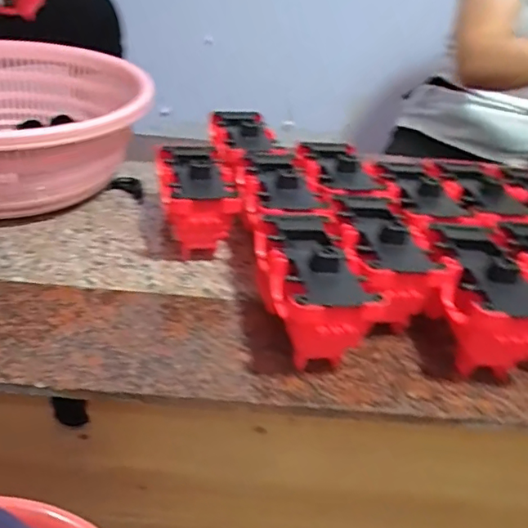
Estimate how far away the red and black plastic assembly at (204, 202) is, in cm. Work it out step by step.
Opposite edges: (189, 146), (189, 258)
Physical span ≈ 13.4 cm
Span in pixels = 258 − 146 = 112 px
Focal length ≈ 520 px
Depth = focal length × physical span / span in pixels = 520 × 13.4 / 112 = 62.2 cm
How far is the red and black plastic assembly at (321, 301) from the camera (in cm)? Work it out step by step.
Opposite edges: (259, 221), (354, 346)
Physical span ≈ 14.8 cm
Span in pixels = √((354 − 259)² + (346 − 221)²) = 157 px
Depth = focal length × physical span / span in pixels = 520 × 14.8 / 157 = 49.0 cm
